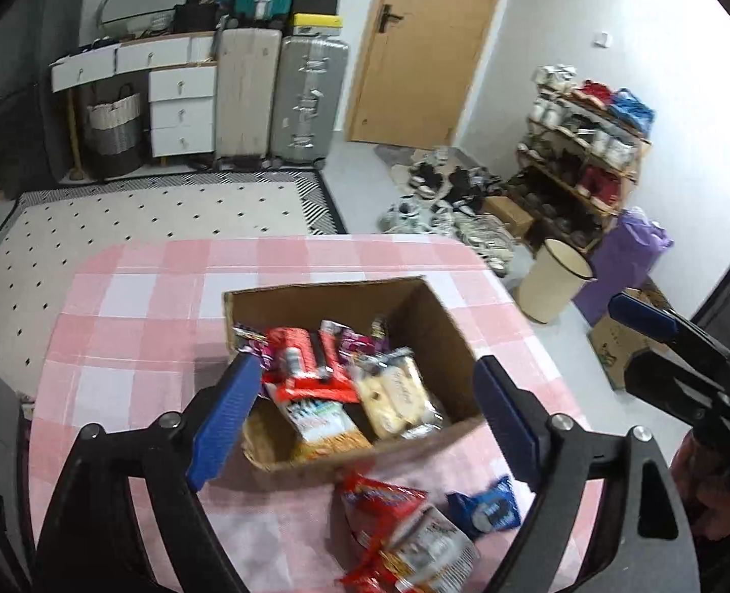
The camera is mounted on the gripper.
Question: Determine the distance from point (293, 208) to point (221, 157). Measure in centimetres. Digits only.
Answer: 63.6

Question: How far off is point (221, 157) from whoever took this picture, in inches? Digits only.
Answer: 60.9

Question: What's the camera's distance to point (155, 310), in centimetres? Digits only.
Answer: 35.0

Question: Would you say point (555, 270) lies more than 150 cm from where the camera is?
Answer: No

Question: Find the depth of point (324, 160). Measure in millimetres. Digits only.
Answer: 1793

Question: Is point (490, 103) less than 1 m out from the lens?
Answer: No

